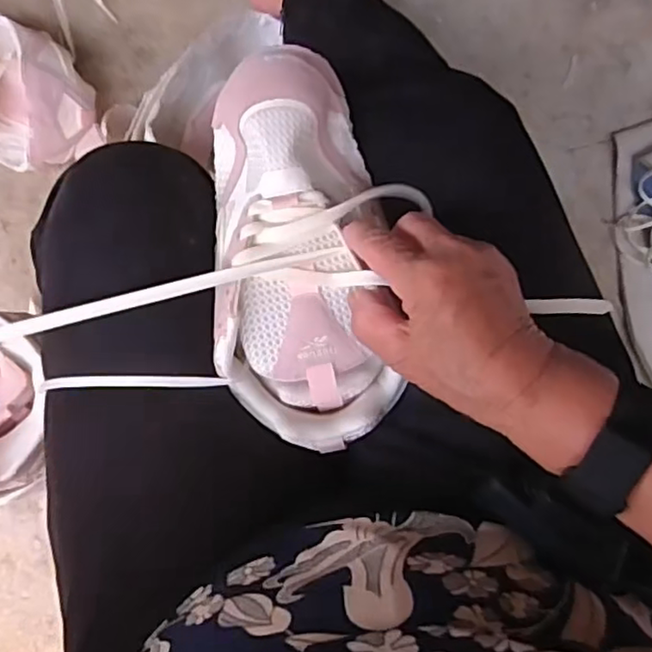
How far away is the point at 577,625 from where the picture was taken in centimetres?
27.9

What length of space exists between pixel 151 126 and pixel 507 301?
42.4 centimetres

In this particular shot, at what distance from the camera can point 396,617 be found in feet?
0.885

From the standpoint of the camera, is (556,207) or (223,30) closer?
(556,207)

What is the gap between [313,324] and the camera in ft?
1.168

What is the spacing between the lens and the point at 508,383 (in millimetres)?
288

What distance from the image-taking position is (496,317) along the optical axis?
0.296 metres

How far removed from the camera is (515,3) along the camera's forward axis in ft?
2.294

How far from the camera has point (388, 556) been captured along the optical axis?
0.300 m

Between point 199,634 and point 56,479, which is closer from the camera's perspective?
point 199,634

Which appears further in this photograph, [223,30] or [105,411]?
[223,30]

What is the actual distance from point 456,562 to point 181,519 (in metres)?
0.154

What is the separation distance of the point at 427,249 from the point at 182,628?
0.713ft

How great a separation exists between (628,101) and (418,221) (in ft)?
1.818

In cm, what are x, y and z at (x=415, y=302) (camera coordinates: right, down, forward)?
(4.2, -1.1, 29.6)

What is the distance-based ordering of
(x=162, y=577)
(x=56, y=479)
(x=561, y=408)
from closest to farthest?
(x=561, y=408) < (x=162, y=577) < (x=56, y=479)

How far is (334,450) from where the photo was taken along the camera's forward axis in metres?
0.375

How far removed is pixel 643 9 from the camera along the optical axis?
28.10 inches

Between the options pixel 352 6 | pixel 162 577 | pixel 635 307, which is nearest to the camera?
pixel 162 577

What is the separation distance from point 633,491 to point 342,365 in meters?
0.158

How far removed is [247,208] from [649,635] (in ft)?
0.977

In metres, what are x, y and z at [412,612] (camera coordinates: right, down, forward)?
(0.037, 0.122, 0.271)

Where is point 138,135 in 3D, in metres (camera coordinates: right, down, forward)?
(-0.177, -0.179, 0.599)
